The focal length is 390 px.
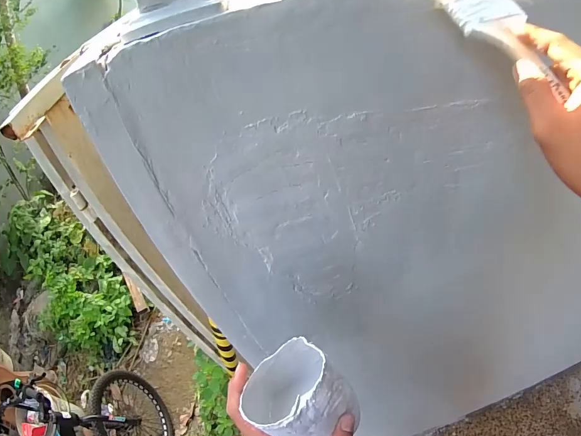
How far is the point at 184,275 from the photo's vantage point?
0.47 meters

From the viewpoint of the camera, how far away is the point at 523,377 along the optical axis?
4.034 ft

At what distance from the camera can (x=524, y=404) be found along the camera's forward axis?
123.2 centimetres

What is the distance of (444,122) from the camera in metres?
0.41

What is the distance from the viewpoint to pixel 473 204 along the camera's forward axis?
0.51 meters

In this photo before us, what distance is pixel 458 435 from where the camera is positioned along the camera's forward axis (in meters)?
1.23

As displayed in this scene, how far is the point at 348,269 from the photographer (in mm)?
546

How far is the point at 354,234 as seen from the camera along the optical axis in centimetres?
50.5

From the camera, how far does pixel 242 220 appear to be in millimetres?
451
